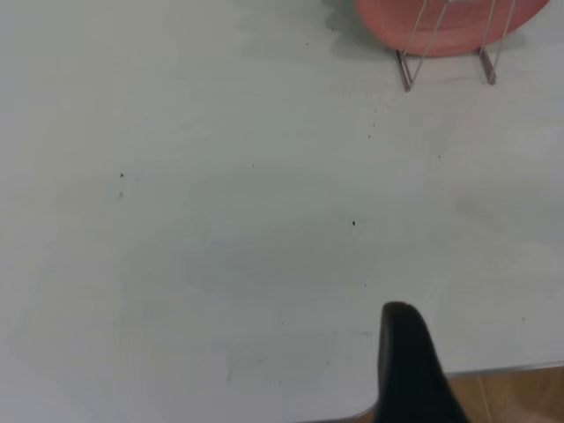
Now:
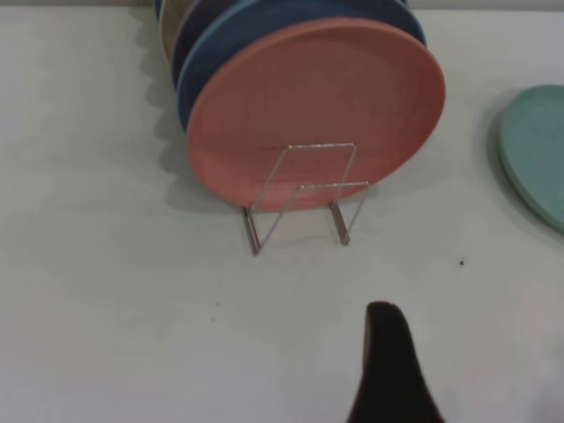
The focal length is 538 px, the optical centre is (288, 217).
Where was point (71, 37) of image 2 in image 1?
out of view
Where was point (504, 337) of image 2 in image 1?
out of view
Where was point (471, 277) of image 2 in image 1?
out of view
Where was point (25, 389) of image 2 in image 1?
[204, 200]
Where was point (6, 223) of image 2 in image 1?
[181, 96]
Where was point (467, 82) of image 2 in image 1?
out of view
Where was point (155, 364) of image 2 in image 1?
[295, 185]
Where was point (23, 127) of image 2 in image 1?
[185, 31]
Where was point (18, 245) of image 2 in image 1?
[190, 110]
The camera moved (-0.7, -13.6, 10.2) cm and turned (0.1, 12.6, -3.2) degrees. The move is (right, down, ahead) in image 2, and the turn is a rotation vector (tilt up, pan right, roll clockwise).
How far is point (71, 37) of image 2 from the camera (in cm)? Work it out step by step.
In image 1: out of view, so can't triangulate
Estimated depth ≈ 51.7 cm
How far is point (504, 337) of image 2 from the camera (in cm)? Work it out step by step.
In image 1: out of view, so can't triangulate
Estimated depth ≈ 46.2 cm
